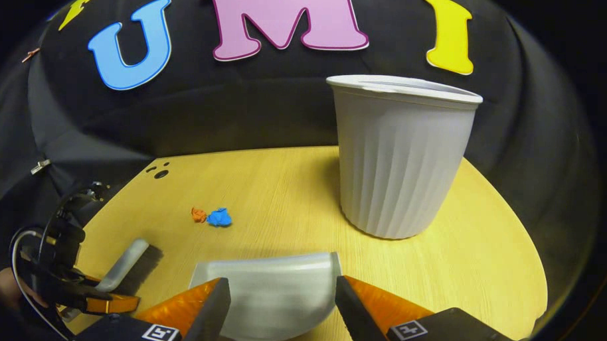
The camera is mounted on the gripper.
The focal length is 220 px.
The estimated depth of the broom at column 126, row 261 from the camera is 21.8 centimeters.
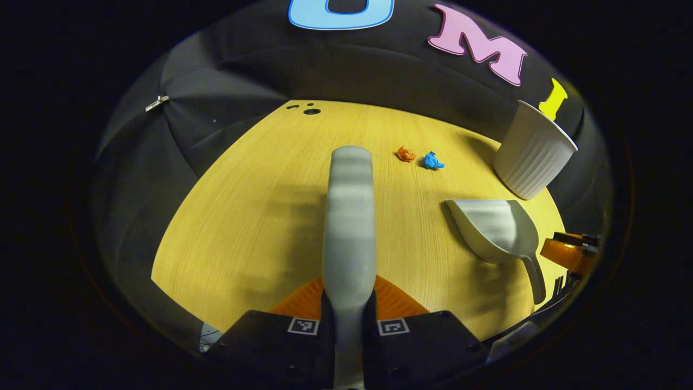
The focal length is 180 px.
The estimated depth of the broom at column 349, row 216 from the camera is 11.6 centimeters.
